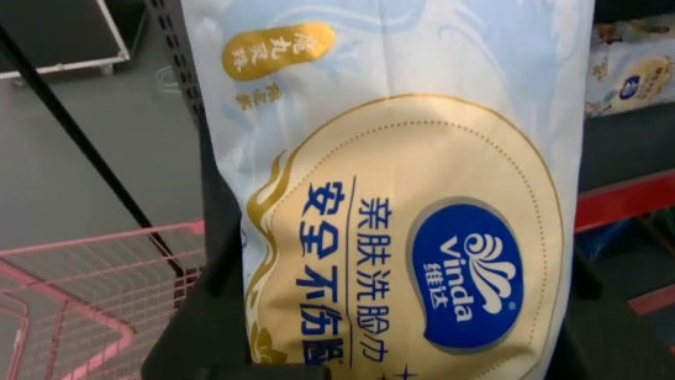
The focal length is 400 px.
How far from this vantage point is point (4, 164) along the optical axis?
1898mm

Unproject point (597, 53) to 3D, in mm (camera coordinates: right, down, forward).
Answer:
(282, -148, 426)

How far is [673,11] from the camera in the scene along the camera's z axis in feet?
1.636

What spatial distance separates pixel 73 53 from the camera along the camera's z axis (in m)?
2.129

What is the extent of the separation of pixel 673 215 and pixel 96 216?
1893 mm

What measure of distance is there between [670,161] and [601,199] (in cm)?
11.7

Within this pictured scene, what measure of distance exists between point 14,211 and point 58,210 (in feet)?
0.604

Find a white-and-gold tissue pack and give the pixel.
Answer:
(384, 110)

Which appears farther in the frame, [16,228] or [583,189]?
[16,228]

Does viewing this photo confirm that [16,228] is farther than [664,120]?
Yes

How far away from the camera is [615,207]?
1.412 feet

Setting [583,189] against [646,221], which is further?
[646,221]

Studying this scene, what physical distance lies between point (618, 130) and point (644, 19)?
139 millimetres

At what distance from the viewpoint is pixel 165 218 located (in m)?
1.652

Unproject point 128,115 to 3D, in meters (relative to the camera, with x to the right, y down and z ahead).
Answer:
(-1.051, -0.375, 2.092)

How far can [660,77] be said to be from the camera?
47.0 centimetres

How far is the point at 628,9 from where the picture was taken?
0.494 meters

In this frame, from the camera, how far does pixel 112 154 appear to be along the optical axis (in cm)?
191.9
